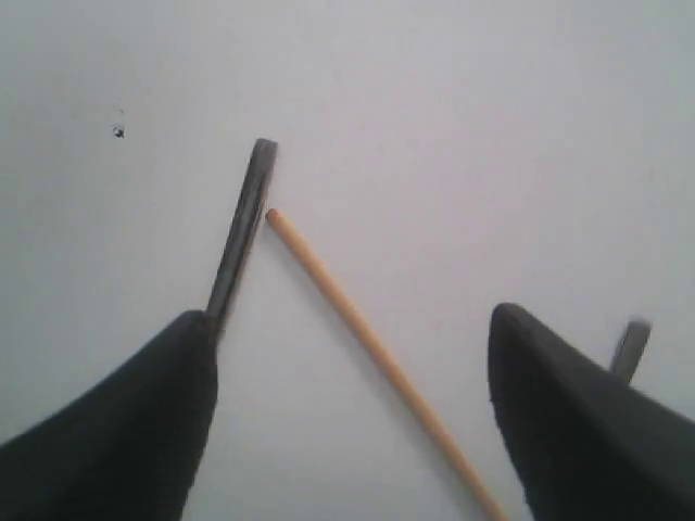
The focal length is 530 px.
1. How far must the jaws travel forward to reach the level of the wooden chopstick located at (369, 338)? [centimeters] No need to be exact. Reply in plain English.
The forward distance from the fingertips along the tool axis to the wooden chopstick located at (369, 338) is 12 centimeters.
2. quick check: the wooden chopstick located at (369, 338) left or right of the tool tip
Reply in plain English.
For alignment with the wooden chopstick located at (369, 338), the direction of travel is right.
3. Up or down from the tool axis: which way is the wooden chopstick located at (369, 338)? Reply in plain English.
To aim directly at the wooden chopstick located at (369, 338), the end effector must shift, in its own frame, down.
